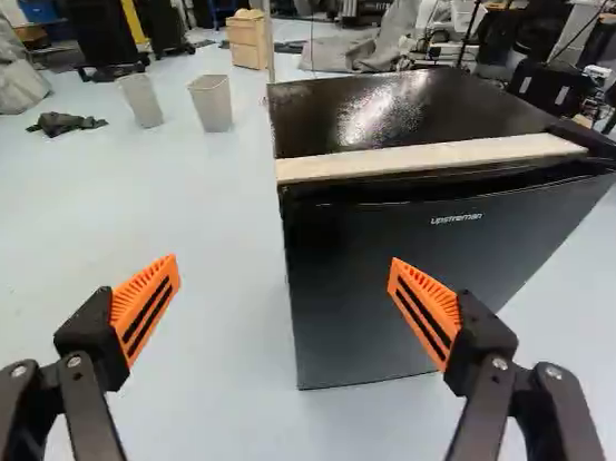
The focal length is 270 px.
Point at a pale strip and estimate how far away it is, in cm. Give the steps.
Location: (427, 159)
Opposite edges: (275, 171), (575, 143)
Span in the image = √((575 - 275)² + (171 - 143)²) = 301 px
True span ≈ 42.5 cm
Distance = focal length × true span / span in the image = 270 × 42.5 / 301 = 38.1 cm
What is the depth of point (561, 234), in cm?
41.3
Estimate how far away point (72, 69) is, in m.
4.29
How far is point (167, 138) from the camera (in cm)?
217.5
